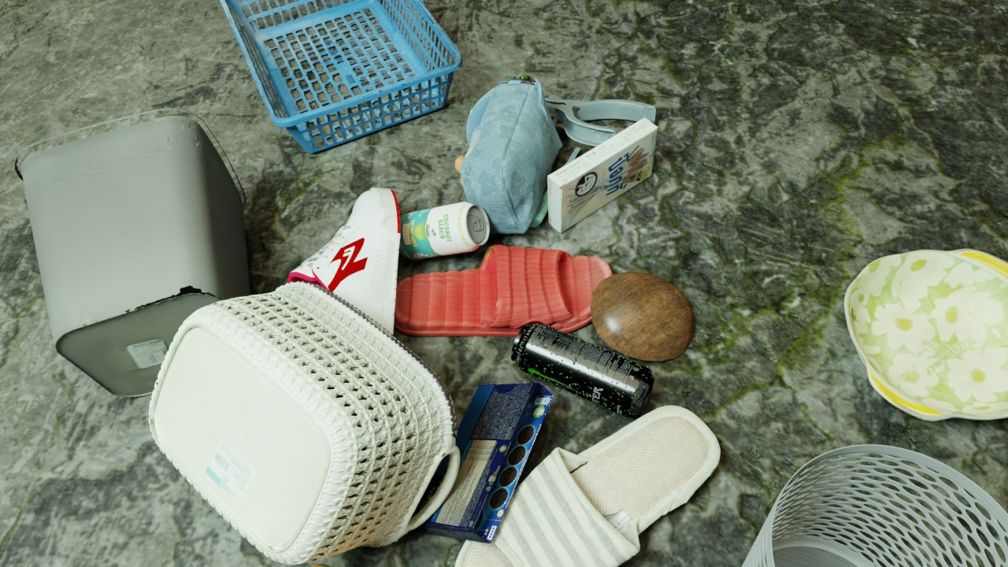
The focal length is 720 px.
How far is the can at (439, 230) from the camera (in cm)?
80.9
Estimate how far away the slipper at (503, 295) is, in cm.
77.6
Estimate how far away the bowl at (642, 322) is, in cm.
74.6
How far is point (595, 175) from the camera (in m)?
0.837
